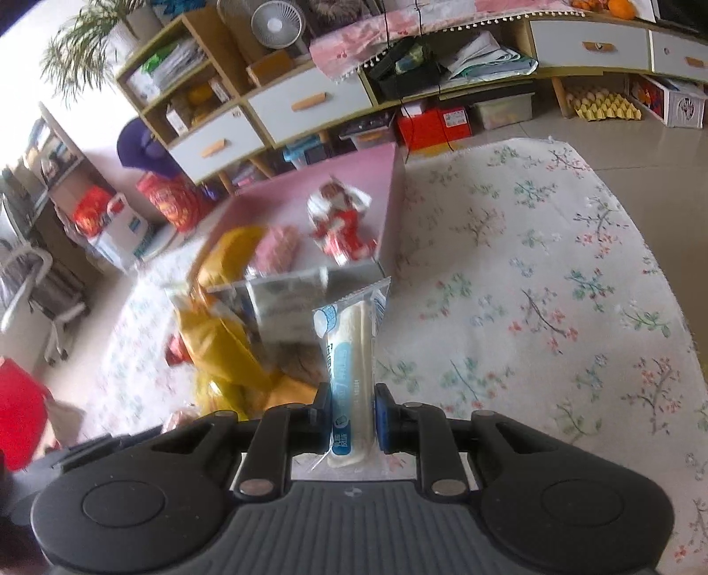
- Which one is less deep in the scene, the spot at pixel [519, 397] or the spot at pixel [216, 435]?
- the spot at pixel [216, 435]
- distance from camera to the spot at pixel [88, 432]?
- around 37.3 cm
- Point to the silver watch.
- silver watch not visible
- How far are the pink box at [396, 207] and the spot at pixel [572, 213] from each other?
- around 17.5 cm
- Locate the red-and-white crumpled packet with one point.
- [341, 220]
